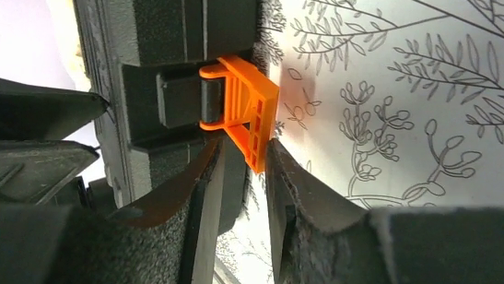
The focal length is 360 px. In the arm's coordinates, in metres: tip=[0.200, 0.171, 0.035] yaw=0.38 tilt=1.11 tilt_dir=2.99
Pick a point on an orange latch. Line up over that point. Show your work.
Orange latch: pixel (252, 95)
Going straight down, the gripper lands at: (251, 142)
Error right in the image ~ -0.002 m
Error up in the image ~ 0.020 m
Image right, in the arm's axes = (cos(yaw), sin(yaw)) = (cos(0.38), sin(0.38)) = (0.929, 0.371)
Image up, in the arm's axes = (-sin(yaw), cos(yaw)) = (-0.371, 0.929)
Move = error right * image right + error up * image up = -0.002 * (0.929, 0.371) + 0.020 * (-0.371, 0.929) = (-0.009, 0.018) m
Goal = tip + move = (0.200, 0.171) + (-0.009, 0.018) = (0.191, 0.189) m
Length of the move = sqrt((-0.009)**2 + 0.018**2) = 0.02012 m
Lined up already (within 0.02 m)? 0.02012 >= 0.02, so no
